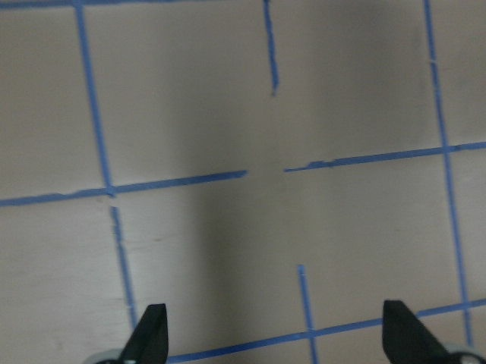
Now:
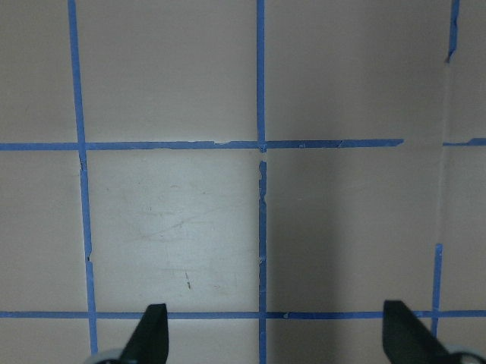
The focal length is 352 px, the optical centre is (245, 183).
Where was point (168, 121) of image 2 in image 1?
[8, 178]
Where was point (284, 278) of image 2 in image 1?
hidden
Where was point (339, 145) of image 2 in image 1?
[187, 182]
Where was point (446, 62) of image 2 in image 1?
[272, 95]
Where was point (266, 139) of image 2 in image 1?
[114, 184]
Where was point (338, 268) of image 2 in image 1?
[205, 302]
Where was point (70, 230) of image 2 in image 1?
out of view
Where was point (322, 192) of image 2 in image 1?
[178, 230]
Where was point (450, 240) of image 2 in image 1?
[307, 259]
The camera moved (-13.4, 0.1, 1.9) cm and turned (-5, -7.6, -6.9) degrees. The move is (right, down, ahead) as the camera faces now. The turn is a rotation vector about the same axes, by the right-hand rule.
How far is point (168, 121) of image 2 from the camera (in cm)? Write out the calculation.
Match in image 1: (8, 178)
Lens distortion: small
Corrected for the turn = (8, 178) rotated by (5, 7.6, 6.9) degrees = (73, 125)
Disparity in x = 73 - 168 = -95 px
Pixels from centre = 73 - 245 = -172 px
Depth = (focal length * move right - pixels from centre * move ahead) / disparity = (352 * (-13.4) - (-172) * 1.9) / (-95) = (-4716.8 - (-326.8)) / (-95) = -4390 / (-95) = 46.2 cm
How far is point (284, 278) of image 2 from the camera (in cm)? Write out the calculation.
Match in image 1: hidden, so can't triangulate
Estimated depth ≈ 48.8 cm
